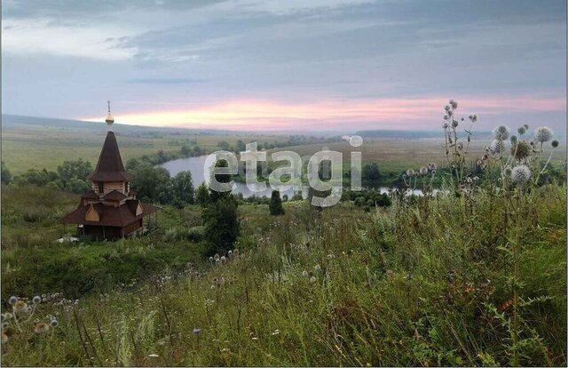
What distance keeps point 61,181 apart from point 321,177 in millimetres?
3083

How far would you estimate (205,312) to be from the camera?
346 centimetres

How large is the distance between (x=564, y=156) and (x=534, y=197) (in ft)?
3.25

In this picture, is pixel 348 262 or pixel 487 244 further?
pixel 348 262

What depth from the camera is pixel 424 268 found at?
3.10 metres

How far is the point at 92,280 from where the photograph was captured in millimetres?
5629

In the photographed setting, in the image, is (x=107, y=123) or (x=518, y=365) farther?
(x=107, y=123)

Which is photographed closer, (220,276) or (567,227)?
(567,227)

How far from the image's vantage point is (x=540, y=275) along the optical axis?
2.69 meters

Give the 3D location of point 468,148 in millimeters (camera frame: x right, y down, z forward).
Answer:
(1633, -319, 3879)

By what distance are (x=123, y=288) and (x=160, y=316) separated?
7.85 ft

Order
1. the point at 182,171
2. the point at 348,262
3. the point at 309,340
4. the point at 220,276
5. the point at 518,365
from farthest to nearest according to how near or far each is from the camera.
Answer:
the point at 182,171
the point at 220,276
the point at 348,262
the point at 309,340
the point at 518,365

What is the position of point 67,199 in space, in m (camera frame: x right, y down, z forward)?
(-2.30, 0.17, 4.66)

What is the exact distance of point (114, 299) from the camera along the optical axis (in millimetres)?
4824

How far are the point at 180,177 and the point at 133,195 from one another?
0.70 meters

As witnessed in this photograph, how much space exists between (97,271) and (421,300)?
13.8 ft

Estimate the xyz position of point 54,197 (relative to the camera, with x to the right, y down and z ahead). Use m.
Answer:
(-2.54, 0.15, 4.84)

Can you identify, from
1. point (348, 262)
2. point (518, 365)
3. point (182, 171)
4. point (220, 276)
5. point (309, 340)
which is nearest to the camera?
point (518, 365)

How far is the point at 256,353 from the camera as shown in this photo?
108 inches

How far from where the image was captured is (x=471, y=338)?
240 cm

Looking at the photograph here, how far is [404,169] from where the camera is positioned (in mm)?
4914

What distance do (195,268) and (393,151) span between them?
2934 mm

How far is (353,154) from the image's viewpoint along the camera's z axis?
5.18 m
